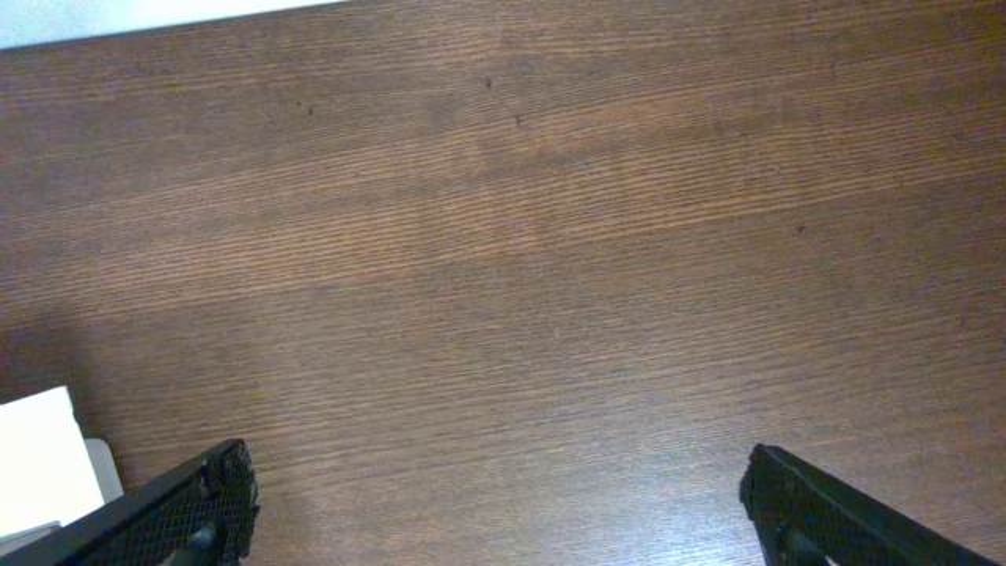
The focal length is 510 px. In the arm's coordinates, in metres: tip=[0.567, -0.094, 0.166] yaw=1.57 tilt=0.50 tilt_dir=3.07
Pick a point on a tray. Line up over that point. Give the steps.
Tray: at (38, 448)
Where the gripper would land: (487, 372)
Offset right in the image ≈ -0.198 m
Offset up in the image ≈ -0.030 m
Image right, in the arm's axes = (cos(yaw), sin(yaw)) = (cos(1.57), sin(1.57)) = (0.001, 1.000)
Image up, in the arm's axes = (-sin(yaw), cos(yaw)) = (-1.000, 0.001)
Move = offset right * image right + offset up * image up = -0.198 * (0.001, 1.000) + (-0.030) * (-1.000, 0.001) = (0.030, -0.198) m
Target = tip + move = (0.567, -0.094) + (0.030, -0.198) = (0.597, -0.292) m
Distance to move = sqrt(0.030^2 + (-0.198)^2) = 0.200 m
Lined up before the move (within 0.02 m)? 0.200 >= 0.02, so no
